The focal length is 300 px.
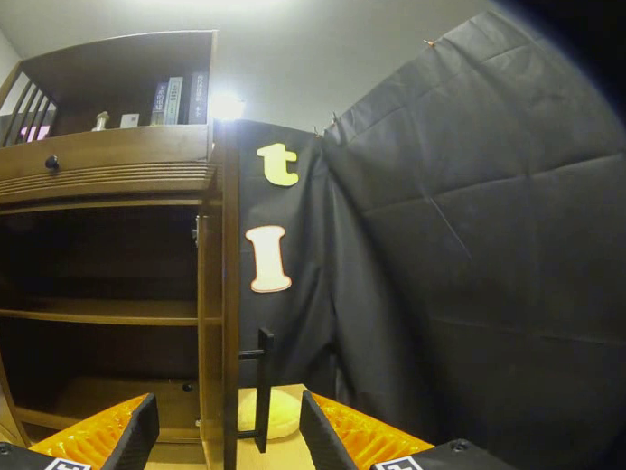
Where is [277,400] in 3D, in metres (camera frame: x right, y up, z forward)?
(-0.055, -0.403, 0.531)

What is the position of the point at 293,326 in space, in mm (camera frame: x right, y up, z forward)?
(-68, -412, 1104)

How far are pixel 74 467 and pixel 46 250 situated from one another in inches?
28.60

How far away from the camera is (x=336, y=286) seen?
107.7 centimetres

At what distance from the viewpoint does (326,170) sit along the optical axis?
4.675 ft

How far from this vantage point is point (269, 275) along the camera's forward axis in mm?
1141

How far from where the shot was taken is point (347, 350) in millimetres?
931

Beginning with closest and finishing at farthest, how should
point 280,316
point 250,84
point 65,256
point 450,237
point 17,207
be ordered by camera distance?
point 17,207, point 65,256, point 450,237, point 280,316, point 250,84

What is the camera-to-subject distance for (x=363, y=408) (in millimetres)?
788

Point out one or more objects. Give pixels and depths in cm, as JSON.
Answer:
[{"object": "shoe cabinet", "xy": [91, 179], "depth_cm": 33.7}]

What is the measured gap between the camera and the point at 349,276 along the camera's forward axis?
1056 mm

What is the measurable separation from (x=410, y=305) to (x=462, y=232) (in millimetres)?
296

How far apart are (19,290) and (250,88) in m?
1.688

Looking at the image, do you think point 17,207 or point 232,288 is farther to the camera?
point 17,207

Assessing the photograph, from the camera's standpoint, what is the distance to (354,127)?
4.090 ft

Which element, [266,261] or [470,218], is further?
[266,261]

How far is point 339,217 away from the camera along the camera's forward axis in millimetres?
1204

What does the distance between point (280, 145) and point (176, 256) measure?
0.975m
